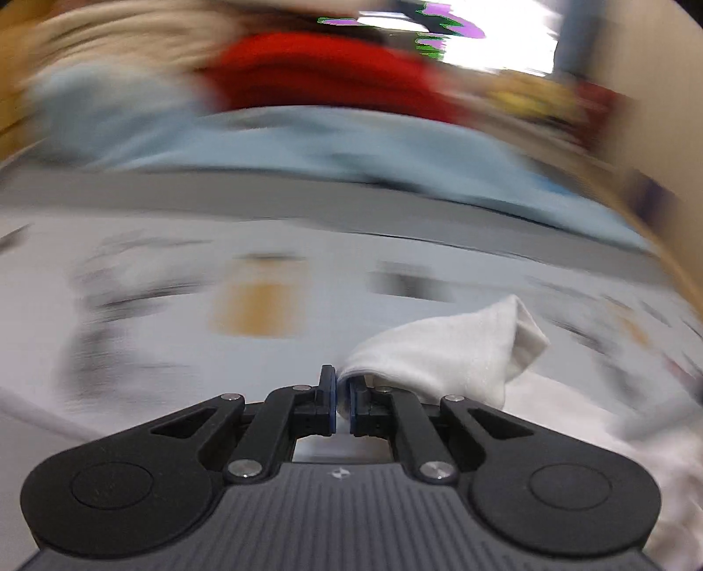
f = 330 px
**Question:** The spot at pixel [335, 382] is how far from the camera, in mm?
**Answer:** I'd estimate 122 millimetres.

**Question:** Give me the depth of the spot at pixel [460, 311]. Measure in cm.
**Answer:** Roughly 35.4 centimetres from the viewpoint.

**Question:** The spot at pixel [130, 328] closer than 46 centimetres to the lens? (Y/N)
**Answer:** Y

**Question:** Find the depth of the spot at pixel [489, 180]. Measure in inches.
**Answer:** It's about 22.7 inches away.

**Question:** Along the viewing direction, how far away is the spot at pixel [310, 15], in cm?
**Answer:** The spot at pixel [310, 15] sits about 50.9 centimetres away.

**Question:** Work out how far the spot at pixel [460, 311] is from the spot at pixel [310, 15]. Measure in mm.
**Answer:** Close to 667 millimetres.

